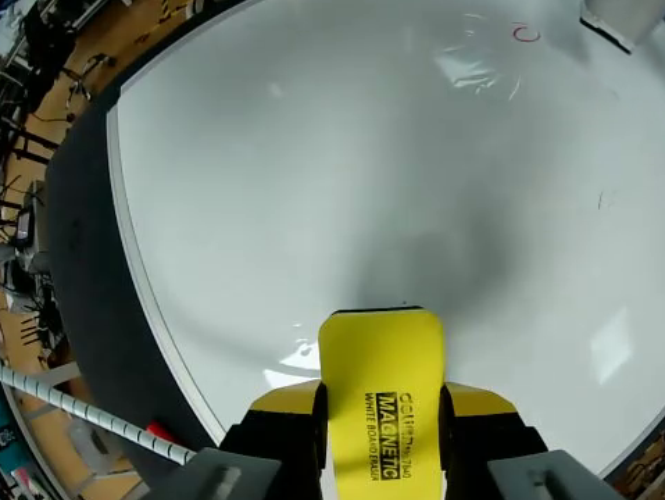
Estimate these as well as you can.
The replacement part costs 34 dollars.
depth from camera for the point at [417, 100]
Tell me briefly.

Approximately 17.2 centimeters.

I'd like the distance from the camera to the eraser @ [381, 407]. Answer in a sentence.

I'd say 10.0 centimeters.

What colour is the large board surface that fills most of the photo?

The board surface is white.

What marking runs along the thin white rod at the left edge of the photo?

Thin dark stripes across it.

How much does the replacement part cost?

34 dollars

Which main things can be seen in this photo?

A whiteboard eraser held in a gripper, a whiteboard, a striped rod and a cluttered floor are in view.

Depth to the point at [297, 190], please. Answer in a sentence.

The depth is 17.9 centimeters.

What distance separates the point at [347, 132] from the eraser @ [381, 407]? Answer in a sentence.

It comes to 15.7 centimeters.

